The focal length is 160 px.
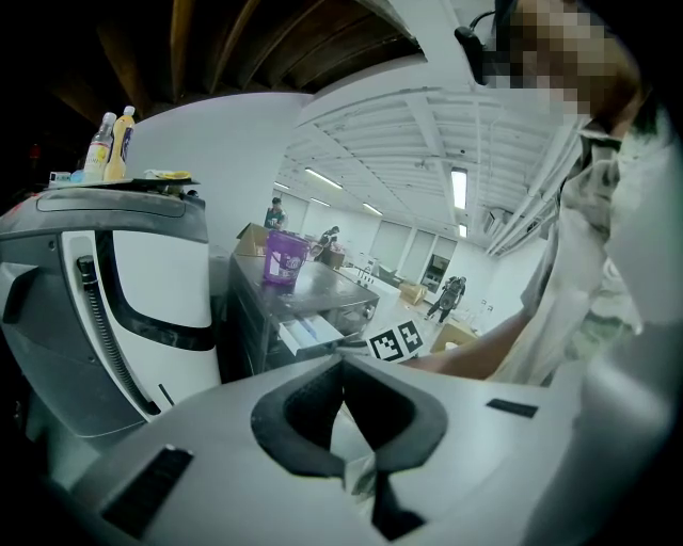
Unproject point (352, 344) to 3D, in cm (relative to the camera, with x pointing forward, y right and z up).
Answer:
(36.1, 2.8, -16.4)

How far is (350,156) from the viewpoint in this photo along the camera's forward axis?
2.79 meters

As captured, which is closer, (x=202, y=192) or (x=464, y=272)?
(x=202, y=192)

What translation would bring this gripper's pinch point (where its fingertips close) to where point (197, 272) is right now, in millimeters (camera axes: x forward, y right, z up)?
(248, -404, 62)

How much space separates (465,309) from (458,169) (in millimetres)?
4091

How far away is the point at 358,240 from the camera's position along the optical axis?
16.673 feet

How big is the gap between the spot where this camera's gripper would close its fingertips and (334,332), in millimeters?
412

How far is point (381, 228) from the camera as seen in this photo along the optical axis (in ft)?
16.76

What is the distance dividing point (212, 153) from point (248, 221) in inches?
29.16

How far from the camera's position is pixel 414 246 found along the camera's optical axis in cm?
485.6

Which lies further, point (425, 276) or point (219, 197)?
point (425, 276)

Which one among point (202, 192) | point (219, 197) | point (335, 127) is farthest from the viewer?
point (335, 127)

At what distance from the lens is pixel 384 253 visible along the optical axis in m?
5.10

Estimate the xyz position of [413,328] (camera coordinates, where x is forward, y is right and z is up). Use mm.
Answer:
(277, 136, -100)

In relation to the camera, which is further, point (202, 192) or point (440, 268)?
point (440, 268)

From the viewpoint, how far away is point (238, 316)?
60.2cm

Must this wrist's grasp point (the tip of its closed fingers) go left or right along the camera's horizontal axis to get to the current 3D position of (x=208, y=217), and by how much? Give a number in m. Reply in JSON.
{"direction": "left", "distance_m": 1.208}

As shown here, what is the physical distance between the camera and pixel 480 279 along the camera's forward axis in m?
3.83

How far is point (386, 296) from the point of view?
3.12m

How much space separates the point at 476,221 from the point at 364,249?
3204mm

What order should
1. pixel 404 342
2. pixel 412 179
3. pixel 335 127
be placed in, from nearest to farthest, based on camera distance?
1. pixel 404 342
2. pixel 335 127
3. pixel 412 179

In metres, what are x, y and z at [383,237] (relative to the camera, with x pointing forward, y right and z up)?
(5.088, 1.396, 1.257)

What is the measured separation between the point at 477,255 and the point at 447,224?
1.35 meters

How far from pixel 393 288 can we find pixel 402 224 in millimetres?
2591

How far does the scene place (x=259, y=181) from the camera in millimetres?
1422

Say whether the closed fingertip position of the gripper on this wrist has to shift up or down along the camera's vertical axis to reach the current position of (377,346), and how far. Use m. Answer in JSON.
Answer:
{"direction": "down", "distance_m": 0.073}

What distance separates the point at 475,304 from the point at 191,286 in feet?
18.45
